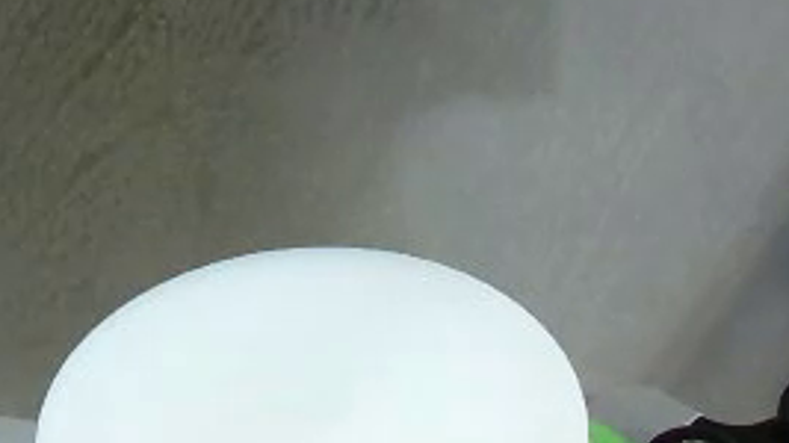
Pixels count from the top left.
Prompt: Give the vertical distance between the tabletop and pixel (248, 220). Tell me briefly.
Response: It's 0.0 inches up.

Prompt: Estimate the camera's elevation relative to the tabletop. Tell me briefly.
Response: It's 7.7 inches up.

